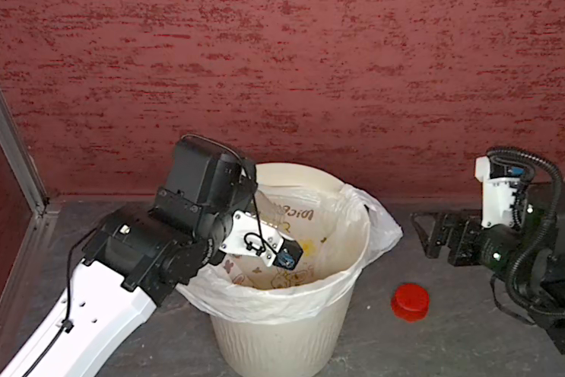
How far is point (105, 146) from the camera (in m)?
1.162
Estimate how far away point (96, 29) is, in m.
0.953
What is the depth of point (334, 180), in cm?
85.3
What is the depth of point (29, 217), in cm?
126.2
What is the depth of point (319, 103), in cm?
106.5
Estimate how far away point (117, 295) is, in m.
0.455
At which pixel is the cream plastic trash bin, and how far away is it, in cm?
(292, 353), 84.9 cm
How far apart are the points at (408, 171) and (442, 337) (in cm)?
37.4
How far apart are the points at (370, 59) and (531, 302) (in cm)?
58.2
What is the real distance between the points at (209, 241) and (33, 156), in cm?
81.3
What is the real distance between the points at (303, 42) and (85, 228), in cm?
60.4
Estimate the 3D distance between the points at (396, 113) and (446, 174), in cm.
21.2
